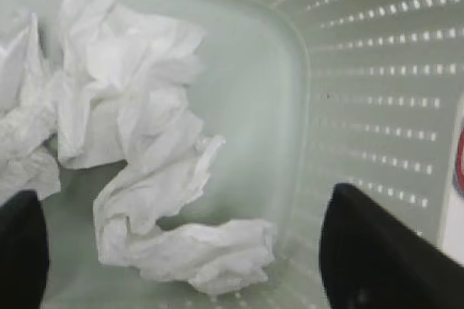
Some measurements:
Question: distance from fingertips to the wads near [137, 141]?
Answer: Around 7.7 centimetres.

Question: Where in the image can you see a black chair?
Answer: No black chair in view.

